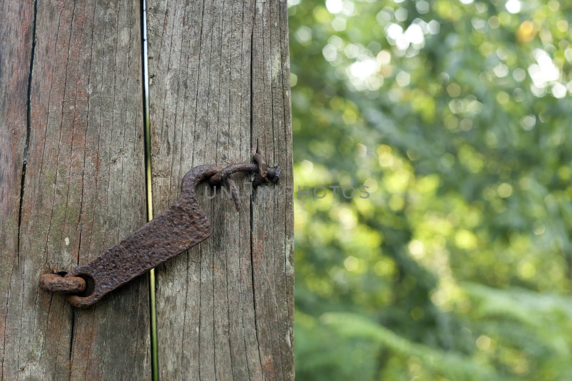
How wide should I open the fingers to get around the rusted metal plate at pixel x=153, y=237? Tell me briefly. 2.6 centimetres wide.
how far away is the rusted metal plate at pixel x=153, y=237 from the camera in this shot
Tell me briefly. Depth: 32.2 centimetres.
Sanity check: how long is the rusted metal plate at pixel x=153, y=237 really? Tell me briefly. 15.0 centimetres, roughly.
